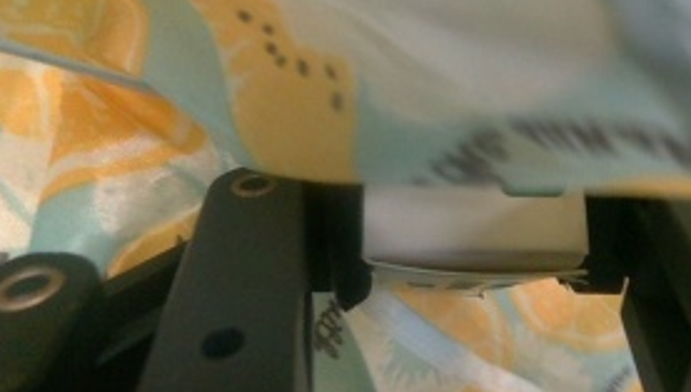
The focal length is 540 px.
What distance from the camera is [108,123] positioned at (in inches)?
5.88

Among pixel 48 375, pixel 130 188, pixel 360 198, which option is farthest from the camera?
pixel 130 188

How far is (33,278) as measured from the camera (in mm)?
69

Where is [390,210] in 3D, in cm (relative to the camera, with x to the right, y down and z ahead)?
(0.7, 0.2, 8.6)

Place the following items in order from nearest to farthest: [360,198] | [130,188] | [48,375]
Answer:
[48,375] → [360,198] → [130,188]

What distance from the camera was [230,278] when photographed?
0.066 m

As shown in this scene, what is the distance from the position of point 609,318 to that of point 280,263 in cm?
12.9

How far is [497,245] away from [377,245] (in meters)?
0.019

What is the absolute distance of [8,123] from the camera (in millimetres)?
151

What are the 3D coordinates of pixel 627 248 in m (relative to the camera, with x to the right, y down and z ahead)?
(0.045, 0.009, 0.083)

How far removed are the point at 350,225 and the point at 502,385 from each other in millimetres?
90

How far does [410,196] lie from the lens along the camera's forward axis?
87mm

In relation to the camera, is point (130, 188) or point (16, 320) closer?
point (16, 320)

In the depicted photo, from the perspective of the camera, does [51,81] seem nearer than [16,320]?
No

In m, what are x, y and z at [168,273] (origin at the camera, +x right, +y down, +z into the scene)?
(-0.024, 0.011, 0.080)

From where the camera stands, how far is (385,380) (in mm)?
150

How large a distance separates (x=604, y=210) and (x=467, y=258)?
0.024 m

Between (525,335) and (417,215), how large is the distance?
0.296 feet

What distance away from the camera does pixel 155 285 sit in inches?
3.08

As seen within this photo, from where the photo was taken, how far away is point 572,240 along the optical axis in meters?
0.082

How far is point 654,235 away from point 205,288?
0.061 metres

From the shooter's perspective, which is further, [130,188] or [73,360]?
[130,188]

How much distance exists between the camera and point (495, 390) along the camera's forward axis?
15.1 cm
